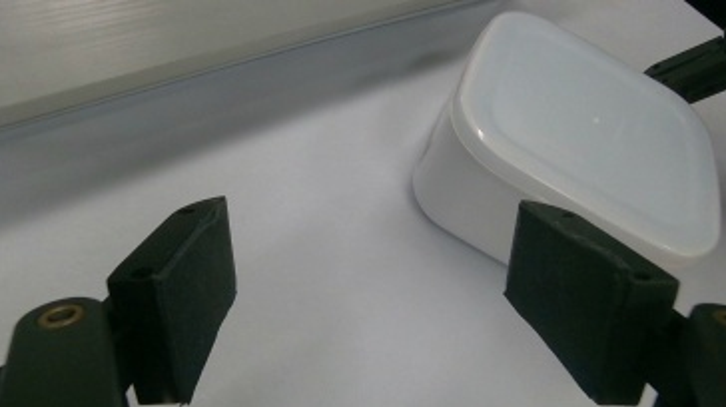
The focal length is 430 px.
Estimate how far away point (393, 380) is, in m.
0.177
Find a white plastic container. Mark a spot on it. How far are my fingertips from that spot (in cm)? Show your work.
Where the fingertips would meet: at (362, 220), depth ≈ 10.8 cm
White plastic container: at (565, 134), depth ≈ 18.2 cm
Forward = object depth - fingertip depth = 18.2 - 10.8 = 7.4 cm
Right of the fingertips ≈ 8.9 cm
Down from the fingertips ≈ -4.0 cm
Distance = √(forward² + right² + down²) = √(7.4² + 8.9² + (-4.0)²) = 12.2 cm
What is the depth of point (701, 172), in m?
0.195
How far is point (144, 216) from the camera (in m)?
0.182
